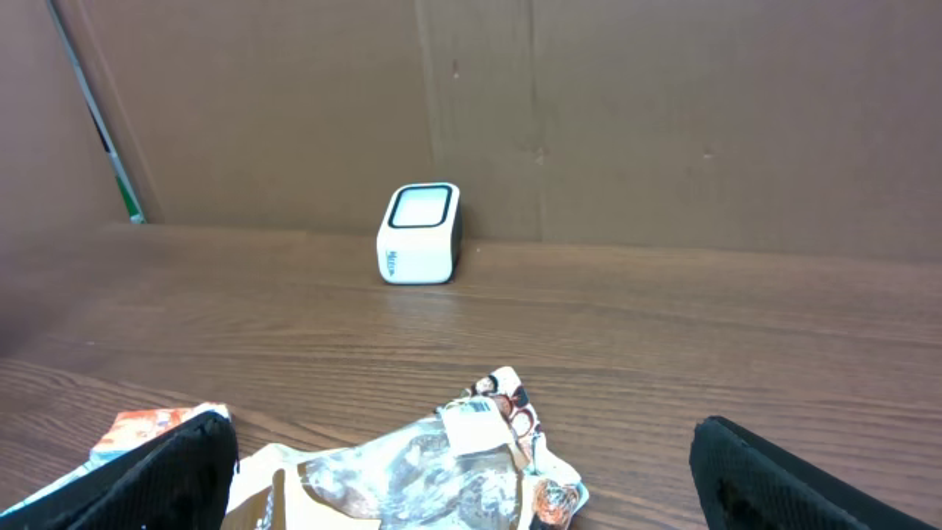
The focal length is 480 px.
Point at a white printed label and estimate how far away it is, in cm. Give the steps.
Position in the image: (476, 426)
Edge pixels: (448, 435), (502, 417)
Size in pixels = √((502 - 448)² + (435 - 417)²) = 57 px
Real size ≈ 3.7 cm
Distance = focal length × real size / size in pixels = 480 × 3.7 / 57 = 31.2 cm
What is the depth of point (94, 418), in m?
0.401
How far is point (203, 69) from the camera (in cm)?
76.0
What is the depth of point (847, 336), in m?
0.398
